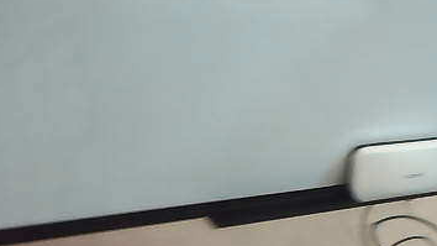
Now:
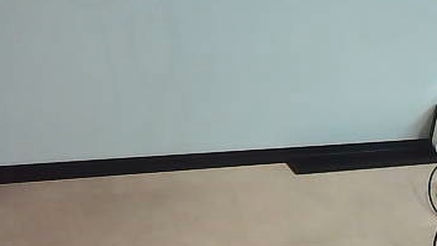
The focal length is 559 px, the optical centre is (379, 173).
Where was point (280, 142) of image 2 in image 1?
[201, 198]
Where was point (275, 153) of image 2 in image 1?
[197, 209]
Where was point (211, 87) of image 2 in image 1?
[127, 147]
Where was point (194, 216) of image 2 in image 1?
out of view
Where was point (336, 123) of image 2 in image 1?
[257, 174]
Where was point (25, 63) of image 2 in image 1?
out of view
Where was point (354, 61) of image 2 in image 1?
[271, 114]
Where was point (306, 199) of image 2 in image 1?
out of view
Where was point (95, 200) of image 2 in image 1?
out of view
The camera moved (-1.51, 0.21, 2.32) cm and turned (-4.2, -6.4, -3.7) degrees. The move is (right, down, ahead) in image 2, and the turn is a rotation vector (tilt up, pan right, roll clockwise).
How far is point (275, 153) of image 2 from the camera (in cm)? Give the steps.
Same point in image 1: (197, 209)
Lens distortion: small
Without the rotation = (197, 209) rotated by (4.2, 6.4, 3.7) degrees = (264, 158)
Parallax in x = 264 - 275 = -11 px
Pixels from centre = 264 - 379 = -115 px
Depth = (focal length × move right - pixels from centre × move ahead) / parallax = (559 × (-1.51) - (-115) × 2.32) / (-11) = (-844.09 - (-266.8)) / (-11) = -577.29 / (-11) = 52.5 cm
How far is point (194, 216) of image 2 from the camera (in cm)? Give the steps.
Same point in image 1: out of view, so can't triangulate
Depth by eye ≈ 148.6 cm
